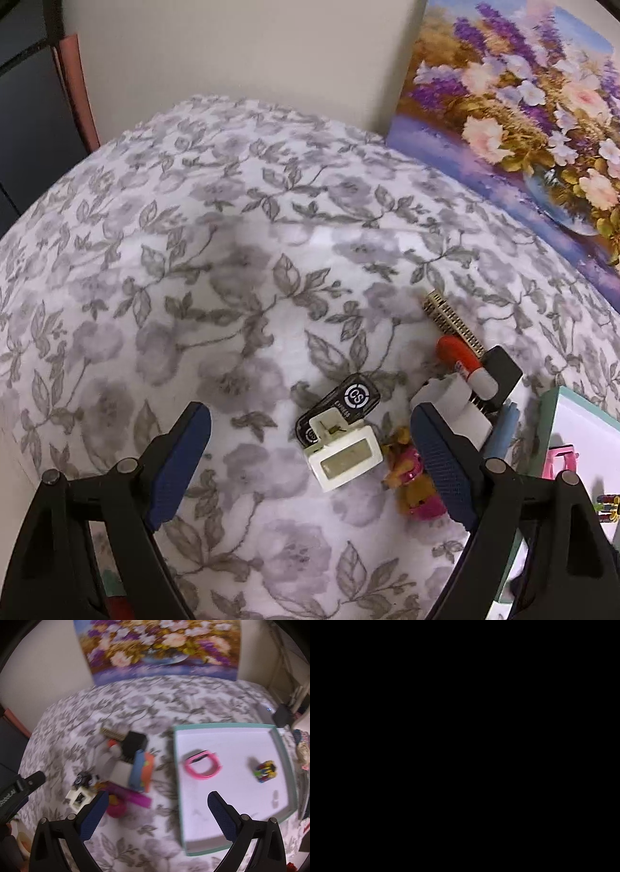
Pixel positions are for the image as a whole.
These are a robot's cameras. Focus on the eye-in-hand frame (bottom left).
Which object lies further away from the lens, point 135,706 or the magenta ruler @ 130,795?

Point 135,706.

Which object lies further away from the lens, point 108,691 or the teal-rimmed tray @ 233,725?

Point 108,691.

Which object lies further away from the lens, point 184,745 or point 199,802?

Point 184,745.

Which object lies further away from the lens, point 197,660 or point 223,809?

Point 197,660.

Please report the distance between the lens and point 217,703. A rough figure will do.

Around 11 in.

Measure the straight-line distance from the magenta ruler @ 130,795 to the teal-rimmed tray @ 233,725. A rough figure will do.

Around 10 in.

